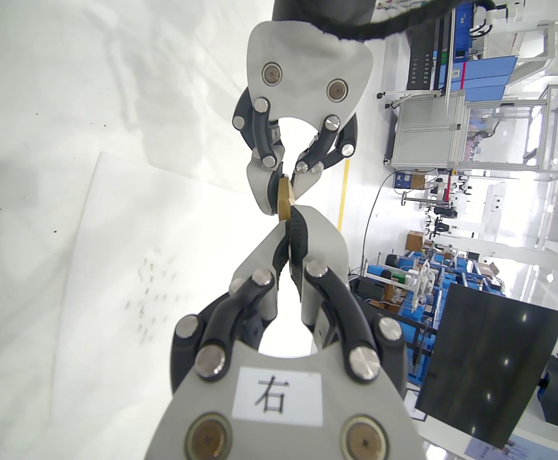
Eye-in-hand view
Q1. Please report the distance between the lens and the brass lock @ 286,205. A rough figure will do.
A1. Looks like 15 centimeters.

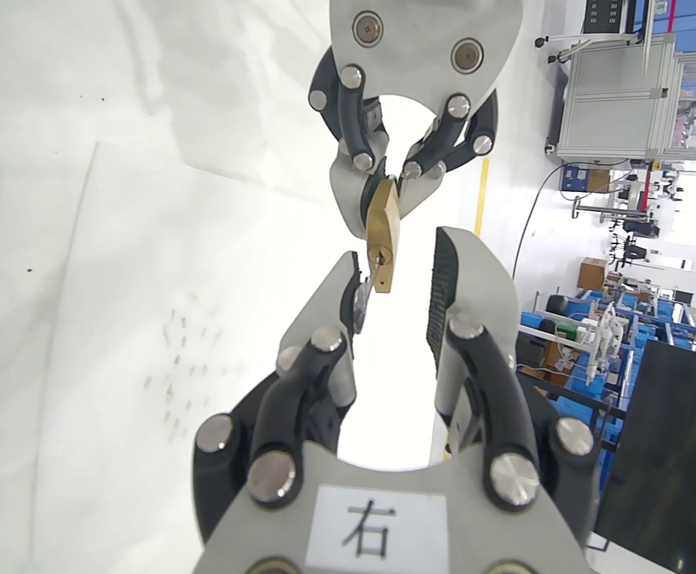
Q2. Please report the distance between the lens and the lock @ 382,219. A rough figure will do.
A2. Looks like 16 centimeters.

